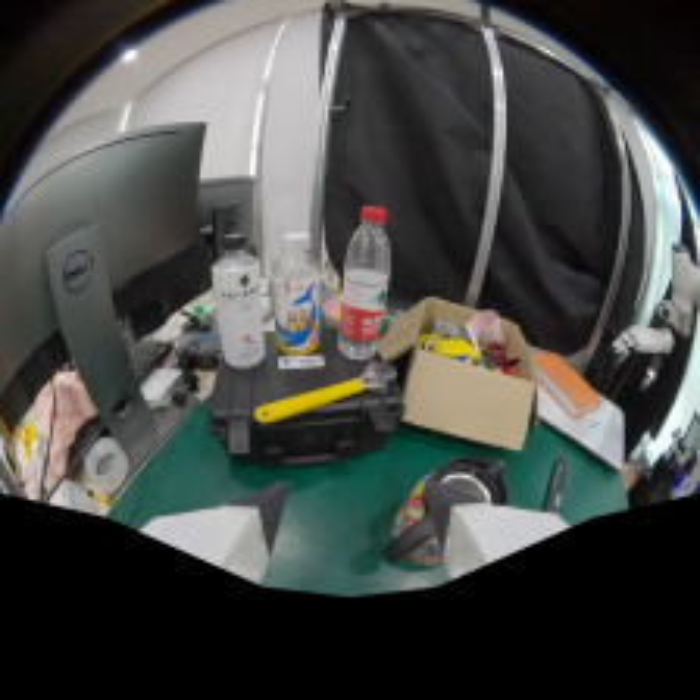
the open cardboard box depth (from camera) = 17.0 inches
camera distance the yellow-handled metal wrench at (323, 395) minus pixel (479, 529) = 10.5 inches
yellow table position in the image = not in the image
